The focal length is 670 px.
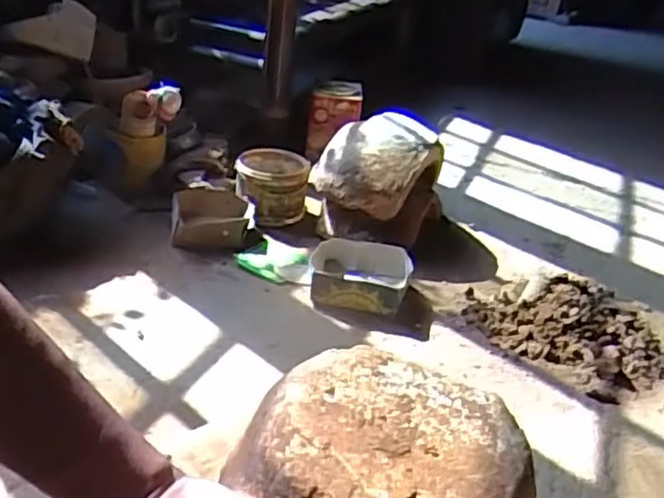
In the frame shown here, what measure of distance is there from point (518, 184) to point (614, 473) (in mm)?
1160

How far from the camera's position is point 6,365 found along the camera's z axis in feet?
1.17

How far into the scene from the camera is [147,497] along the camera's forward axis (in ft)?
1.30

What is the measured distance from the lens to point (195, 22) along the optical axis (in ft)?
6.51

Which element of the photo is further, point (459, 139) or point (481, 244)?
point (459, 139)

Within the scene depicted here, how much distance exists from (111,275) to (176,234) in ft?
0.67

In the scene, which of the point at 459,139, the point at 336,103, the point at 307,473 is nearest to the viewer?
the point at 307,473

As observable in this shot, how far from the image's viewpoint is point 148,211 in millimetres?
1708

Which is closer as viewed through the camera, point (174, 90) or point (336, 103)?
point (174, 90)

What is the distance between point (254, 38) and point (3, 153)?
905mm

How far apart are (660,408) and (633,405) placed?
0.05 meters

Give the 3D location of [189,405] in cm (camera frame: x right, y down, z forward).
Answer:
(-22.7, 25.0, 106.4)

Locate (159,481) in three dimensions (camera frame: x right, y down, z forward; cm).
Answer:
(-10.4, 14.0, 40.3)

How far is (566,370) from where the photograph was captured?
123.3cm

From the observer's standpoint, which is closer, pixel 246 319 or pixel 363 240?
pixel 246 319

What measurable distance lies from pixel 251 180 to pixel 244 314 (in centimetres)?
40.7

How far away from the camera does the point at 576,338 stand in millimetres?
1268

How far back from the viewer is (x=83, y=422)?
0.38 metres

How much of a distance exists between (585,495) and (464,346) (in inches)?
14.77

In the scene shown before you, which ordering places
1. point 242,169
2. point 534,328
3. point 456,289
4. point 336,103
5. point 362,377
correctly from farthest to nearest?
point 336,103, point 242,169, point 456,289, point 534,328, point 362,377

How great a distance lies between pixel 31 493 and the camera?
90.2 cm

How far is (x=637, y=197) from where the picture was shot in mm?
2005

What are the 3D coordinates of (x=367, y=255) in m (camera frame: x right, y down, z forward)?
(0.078, 0.014, 1.466)
